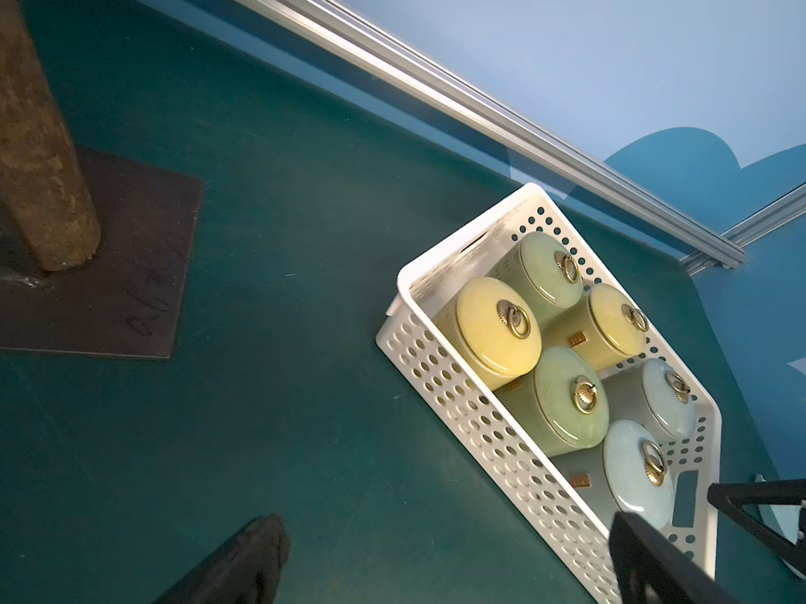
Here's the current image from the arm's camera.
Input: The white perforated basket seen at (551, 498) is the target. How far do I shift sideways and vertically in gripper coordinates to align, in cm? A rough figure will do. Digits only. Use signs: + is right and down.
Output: (+8, +13)
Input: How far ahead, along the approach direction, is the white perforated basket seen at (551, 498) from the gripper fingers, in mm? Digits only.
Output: 111
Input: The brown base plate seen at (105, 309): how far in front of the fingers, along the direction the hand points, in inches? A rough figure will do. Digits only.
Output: 5
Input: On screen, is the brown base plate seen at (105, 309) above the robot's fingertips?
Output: Yes
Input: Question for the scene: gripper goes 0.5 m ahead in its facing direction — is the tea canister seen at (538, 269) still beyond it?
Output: No
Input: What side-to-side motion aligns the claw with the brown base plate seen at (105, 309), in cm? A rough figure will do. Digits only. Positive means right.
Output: -20
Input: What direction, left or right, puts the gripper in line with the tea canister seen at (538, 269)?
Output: right
